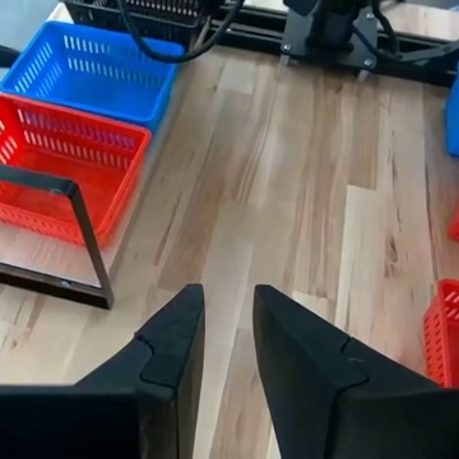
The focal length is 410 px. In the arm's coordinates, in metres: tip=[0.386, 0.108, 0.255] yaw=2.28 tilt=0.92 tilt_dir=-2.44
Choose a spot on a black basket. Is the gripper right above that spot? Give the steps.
Black basket: at (167, 19)
Going straight down, the gripper lands at: (206, 434)
Error right in the image ≈ -0.042 m
Error up in the image ≈ 0.388 m
Image right, in the arm's axes = (cos(yaw), sin(yaw)) = (cos(2.28), sin(2.28)) = (-0.651, 0.759)
Image up, in the arm's axes = (-sin(yaw), cos(yaw)) = (-0.759, -0.651)
Move = error right * image right + error up * image up = -0.042 * (-0.651, 0.759) + 0.388 * (-0.759, -0.651) = (-0.267, -0.284) m
New position = tip + move = (0.386, 0.108) + (-0.267, -0.284) = (0.119, -0.176) m
Distance to move = sqrt((-0.267)^2 + (-0.284)^2) = 0.390 m
Lined up (within 0.02 m)? 0.390 >= 0.02, so no
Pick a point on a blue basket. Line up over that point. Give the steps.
Blue basket: at (83, 69)
Going straight down, the gripper lands at: (206, 434)
Error right in the image ≈ -0.141 m
Error up in the image ≈ 0.373 m
Image right, in the arm's axes = (cos(yaw), sin(yaw)) = (cos(2.28), sin(2.28)) = (-0.651, 0.759)
Image up, in the arm's axes = (-sin(yaw), cos(yaw)) = (-0.759, -0.651)
Move = error right * image right + error up * image up = -0.141 * (-0.651, 0.759) + 0.373 * (-0.759, -0.651) = (-0.191, -0.350) m
New position = tip + move = (0.386, 0.108) + (-0.191, -0.350) = (0.195, -0.242) m
Distance to move = sqrt((-0.191)^2 + (-0.350)^2) = 0.399 m
Lined up to begin with (within 0.02 m)? 0.399 >= 0.02, so no
